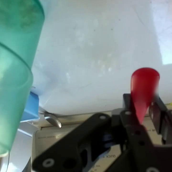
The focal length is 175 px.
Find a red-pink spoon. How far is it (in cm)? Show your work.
Location: (144, 87)
Edge pixels: (130, 93), (153, 97)
Span in pixels = sqrt((153 - 130)^2 + (97 - 93)^2) = 23 px
Physical span ≈ 2.0 cm
Depth = focal length * physical span / span in pixels = 175 * 2.0 / 23 = 15.2 cm
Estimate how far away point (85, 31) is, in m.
0.203
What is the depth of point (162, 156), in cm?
8.5
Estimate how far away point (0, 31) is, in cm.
12.3
